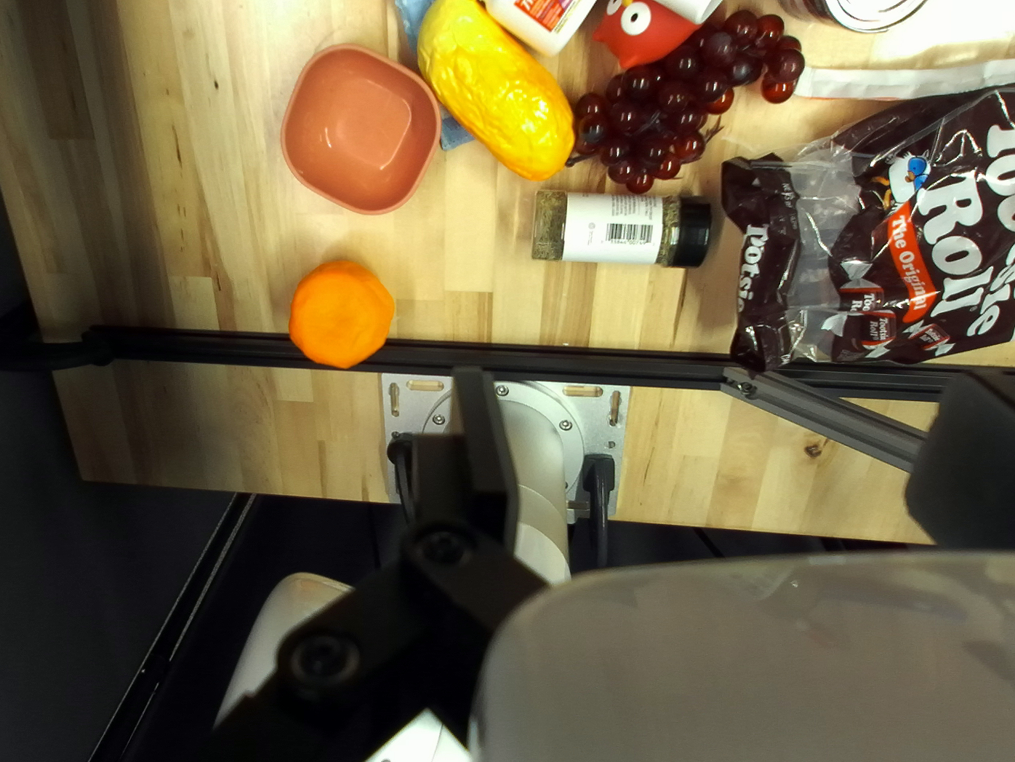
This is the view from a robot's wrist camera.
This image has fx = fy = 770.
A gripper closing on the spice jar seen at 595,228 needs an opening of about 4.2 centimeters.
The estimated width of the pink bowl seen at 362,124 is 9.6 centimeters.
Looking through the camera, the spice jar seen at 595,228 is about 47.3 centimeters away.
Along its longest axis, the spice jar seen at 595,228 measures 10.6 centimeters.
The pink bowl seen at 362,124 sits 49.7 centimeters from the camera.
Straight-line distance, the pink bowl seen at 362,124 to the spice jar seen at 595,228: 16.3 centimeters.
